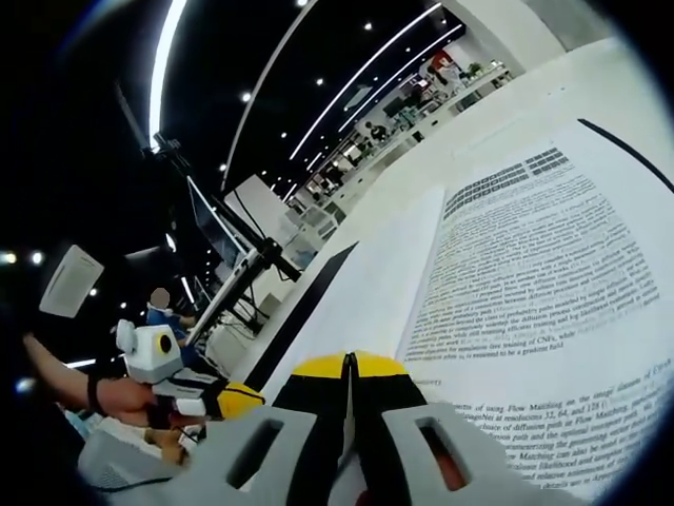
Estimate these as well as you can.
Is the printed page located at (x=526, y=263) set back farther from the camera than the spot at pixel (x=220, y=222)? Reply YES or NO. NO
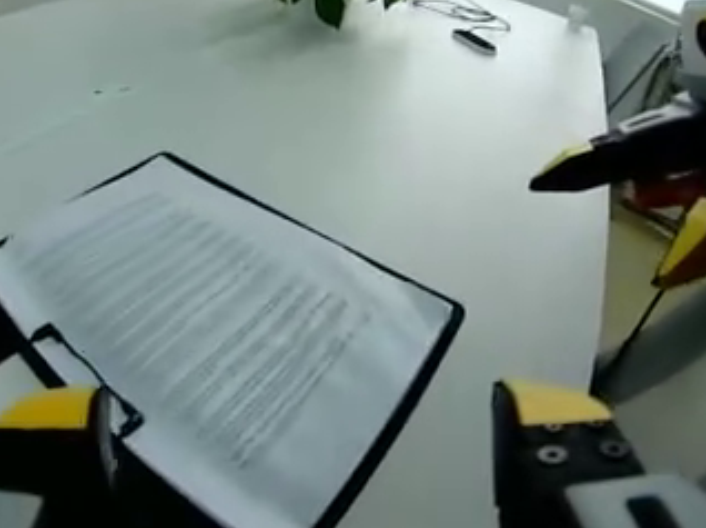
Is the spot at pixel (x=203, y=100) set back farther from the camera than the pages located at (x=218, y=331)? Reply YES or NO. YES
